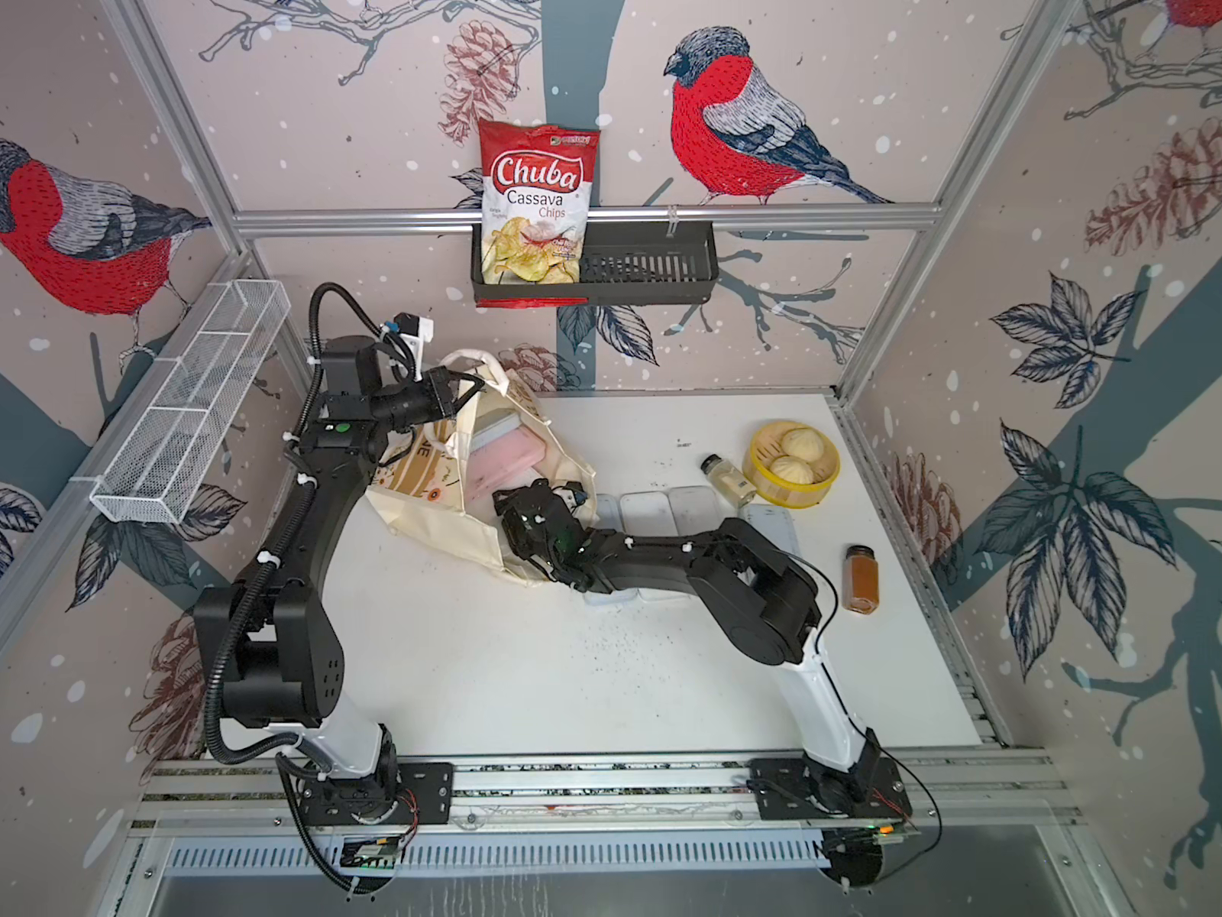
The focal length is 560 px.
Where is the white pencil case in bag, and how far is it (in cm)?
(517, 688), 81.2 cm
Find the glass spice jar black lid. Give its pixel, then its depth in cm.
(726, 479), 104.1 cm
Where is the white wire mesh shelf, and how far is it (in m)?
(229, 351), 0.874 m
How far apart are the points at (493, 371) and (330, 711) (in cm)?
48.0
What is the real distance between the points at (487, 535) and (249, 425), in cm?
54.0
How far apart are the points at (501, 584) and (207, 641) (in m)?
0.514
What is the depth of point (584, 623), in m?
0.904
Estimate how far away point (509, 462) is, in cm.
100.7
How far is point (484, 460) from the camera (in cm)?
100.2
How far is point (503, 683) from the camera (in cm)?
81.9
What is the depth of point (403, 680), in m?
0.847
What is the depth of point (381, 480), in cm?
94.0
